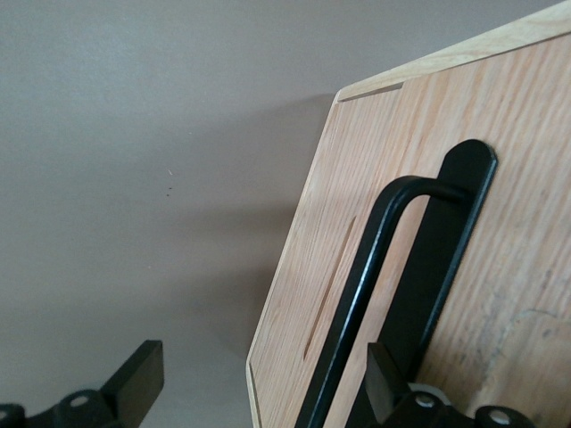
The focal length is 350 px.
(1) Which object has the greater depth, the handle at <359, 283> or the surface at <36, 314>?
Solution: surface at <36, 314>
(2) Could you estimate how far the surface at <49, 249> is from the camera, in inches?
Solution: 13.5
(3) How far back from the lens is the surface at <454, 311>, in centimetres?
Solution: 13.7
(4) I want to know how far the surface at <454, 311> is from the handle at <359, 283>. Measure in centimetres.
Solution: 4.0
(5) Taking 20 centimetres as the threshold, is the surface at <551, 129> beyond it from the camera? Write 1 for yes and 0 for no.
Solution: 0
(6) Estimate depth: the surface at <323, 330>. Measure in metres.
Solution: 0.245
